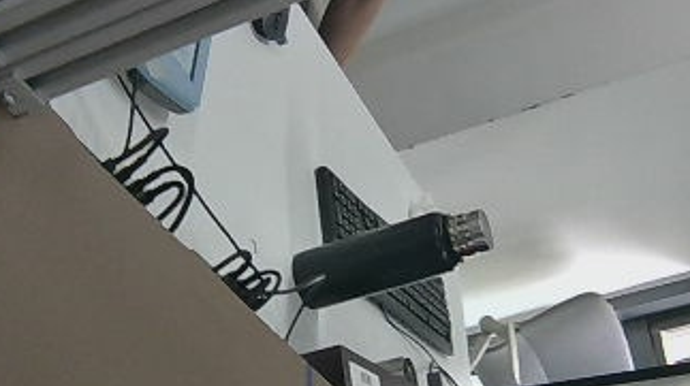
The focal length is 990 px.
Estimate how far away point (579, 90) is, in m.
2.38
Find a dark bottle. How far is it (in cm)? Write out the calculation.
Position in the image: (364, 263)
Opposite edges: (295, 283), (488, 229)
Size in pixels = √((488 − 295)² + (283 − 229)²) = 200 px
True size ≈ 21.0 cm
Depth = focal length × true size ÷ size in pixels = 990 × 21.0 ÷ 200 = 104.0 cm
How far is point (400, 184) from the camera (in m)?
1.47
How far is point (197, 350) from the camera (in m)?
0.67
